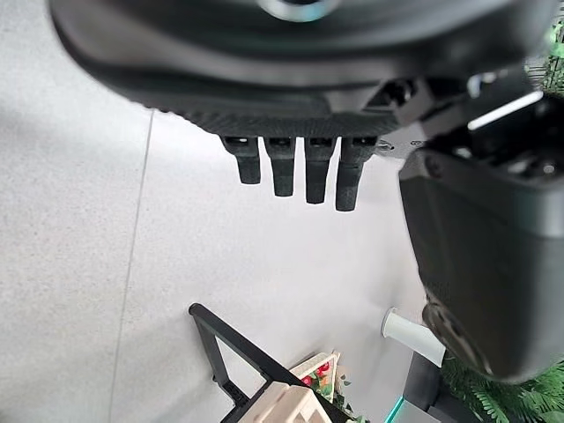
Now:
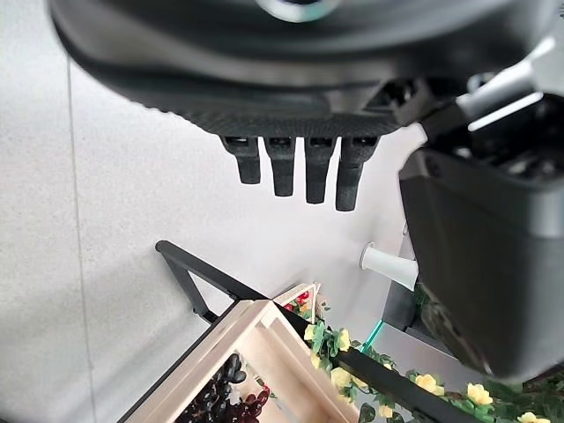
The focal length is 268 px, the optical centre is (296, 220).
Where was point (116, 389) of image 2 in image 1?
out of view
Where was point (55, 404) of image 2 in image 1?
out of view
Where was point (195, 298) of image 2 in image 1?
[217, 365]
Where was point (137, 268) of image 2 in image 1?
[168, 331]
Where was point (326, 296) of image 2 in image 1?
[345, 367]
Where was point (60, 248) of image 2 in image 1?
[106, 309]
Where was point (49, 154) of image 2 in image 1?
[116, 224]
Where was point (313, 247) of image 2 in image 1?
[334, 312]
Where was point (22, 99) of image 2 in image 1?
[104, 177]
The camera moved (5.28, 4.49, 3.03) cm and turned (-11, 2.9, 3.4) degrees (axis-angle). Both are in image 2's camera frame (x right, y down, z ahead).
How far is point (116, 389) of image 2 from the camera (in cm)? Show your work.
In image 1: out of view, so can't triangulate
Depth by eye ~ 69.1 cm
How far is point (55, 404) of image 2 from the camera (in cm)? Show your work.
In image 1: out of view, so can't triangulate
Depth by eye ~ 57.7 cm
